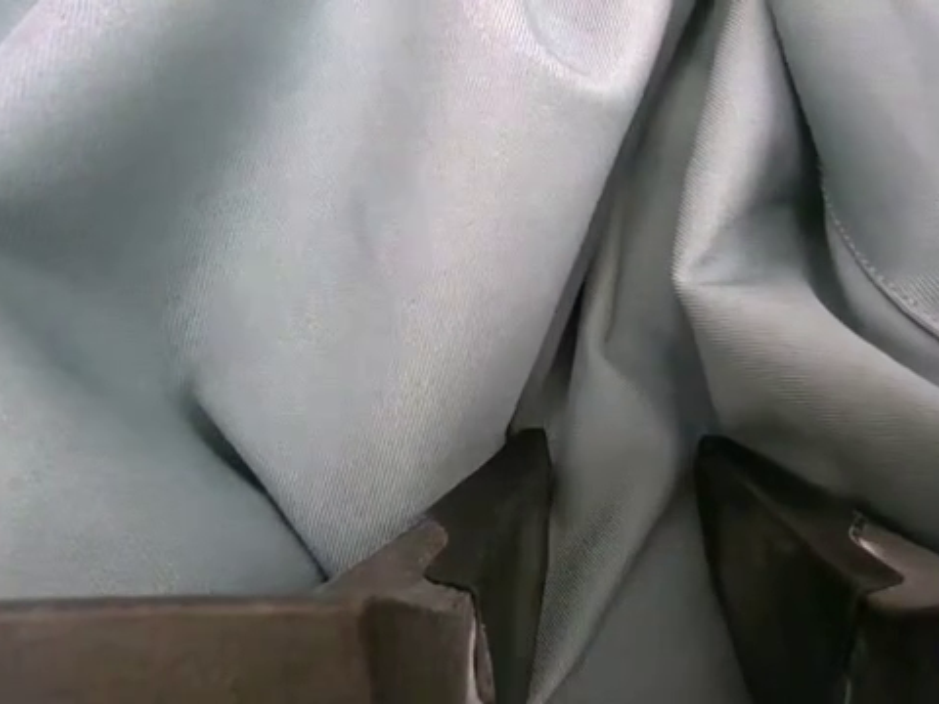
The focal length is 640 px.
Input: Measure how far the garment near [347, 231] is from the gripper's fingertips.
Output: Roughly 0.06m.
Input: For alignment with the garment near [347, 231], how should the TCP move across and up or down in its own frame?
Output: 0.05m left, 0.04m up.
